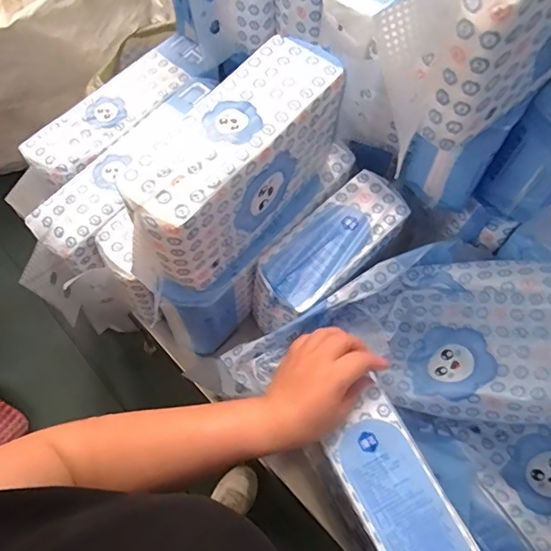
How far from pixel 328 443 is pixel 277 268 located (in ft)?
0.679

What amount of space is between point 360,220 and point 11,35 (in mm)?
1059

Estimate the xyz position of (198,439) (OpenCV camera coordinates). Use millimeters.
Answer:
(-71, 151, 446)

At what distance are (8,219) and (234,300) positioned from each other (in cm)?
133.6

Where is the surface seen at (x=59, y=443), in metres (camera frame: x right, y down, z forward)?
(-0.184, 0.143, 0.408)

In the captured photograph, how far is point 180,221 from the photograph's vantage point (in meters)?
0.442

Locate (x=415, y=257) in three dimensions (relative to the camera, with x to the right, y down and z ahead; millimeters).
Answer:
(162, -20, 585)

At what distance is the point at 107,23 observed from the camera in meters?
1.403

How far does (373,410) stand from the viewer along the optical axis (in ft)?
1.722

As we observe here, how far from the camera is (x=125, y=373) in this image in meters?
1.366

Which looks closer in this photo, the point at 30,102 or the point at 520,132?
the point at 520,132

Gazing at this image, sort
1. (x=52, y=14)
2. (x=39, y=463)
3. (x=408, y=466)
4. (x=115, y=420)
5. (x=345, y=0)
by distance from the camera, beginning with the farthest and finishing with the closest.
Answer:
1. (x=52, y=14)
2. (x=345, y=0)
3. (x=408, y=466)
4. (x=115, y=420)
5. (x=39, y=463)

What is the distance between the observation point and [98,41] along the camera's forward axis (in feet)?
4.592

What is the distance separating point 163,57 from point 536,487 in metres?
0.743

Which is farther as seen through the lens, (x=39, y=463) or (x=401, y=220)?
(x=401, y=220)

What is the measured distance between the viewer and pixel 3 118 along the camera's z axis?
138.2cm

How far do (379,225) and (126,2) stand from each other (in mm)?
1209

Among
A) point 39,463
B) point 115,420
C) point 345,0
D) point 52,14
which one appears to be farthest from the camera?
point 52,14

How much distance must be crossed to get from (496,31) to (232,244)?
1.023 feet

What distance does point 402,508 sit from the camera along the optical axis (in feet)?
1.586

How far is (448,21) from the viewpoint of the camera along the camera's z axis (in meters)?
0.383

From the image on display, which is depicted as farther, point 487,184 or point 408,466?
point 487,184

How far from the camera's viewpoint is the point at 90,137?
25.67 inches
